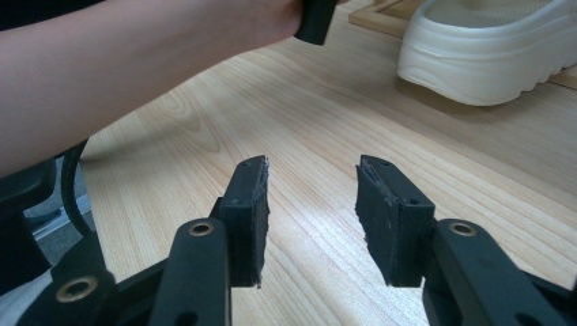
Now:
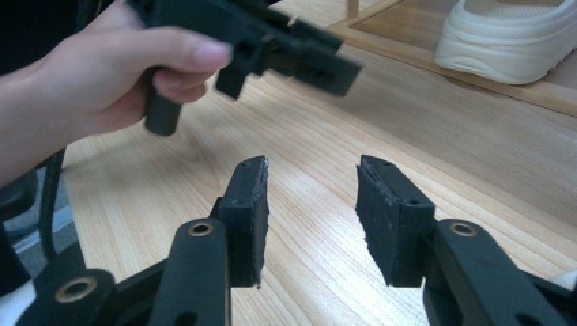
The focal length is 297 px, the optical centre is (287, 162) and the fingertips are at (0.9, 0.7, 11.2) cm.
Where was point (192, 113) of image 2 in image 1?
[208, 97]
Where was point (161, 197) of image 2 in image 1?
[178, 185]
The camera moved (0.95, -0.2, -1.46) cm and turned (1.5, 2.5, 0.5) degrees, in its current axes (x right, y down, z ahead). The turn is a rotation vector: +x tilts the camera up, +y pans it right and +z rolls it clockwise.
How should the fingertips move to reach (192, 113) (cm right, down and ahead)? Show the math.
In image 1: (208, 97)
Lens distortion: small
With the camera's turn undone = (208, 97) rotated by (-1.5, -2.5, -0.5) degrees = (194, 105)
Shift in y = 105 - 113 = -8 px, too small to triangulate
Depth ~ 30.4 cm
Right of the camera = (x - centre x) * depth / focal length = (192 - 287) * 30.4 / 297 = -9.7 cm
Down from the camera = (y - centre y) * depth / focal length = (113 - 162) * 30.4 / 297 = -5.0 cm
Offset = (right, down, depth) - fingertips = (-9.7, -5.0, 30.4) - (0.9, 0.7, 11.2) = (-10.6, -5.7, 19.2) cm
Is that point where the fingertips would close? no
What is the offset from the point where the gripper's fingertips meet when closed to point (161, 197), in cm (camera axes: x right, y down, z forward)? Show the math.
In image 1: (178, 185)
Lens distortion: small
With the camera's turn undone = (178, 185) rotated by (-1.5, -2.5, -0.5) degrees = (163, 194)
Shift in y = 194 - 197 = -3 px, too small to triangulate
Depth ~ 22.9 cm
Right of the camera = (x - centre x) * depth / focal length = (161 - 287) * 22.9 / 297 = -9.7 cm
Down from the camera = (y - centre y) * depth / focal length = (197 - 162) * 22.9 / 297 = 2.7 cm
Offset = (right, down, depth) - fingertips = (-9.7, 2.7, 22.9) - (0.9, 0.7, 11.2) = (-10.6, 2.0, 11.7) cm
Is that point where the fingertips would close? no
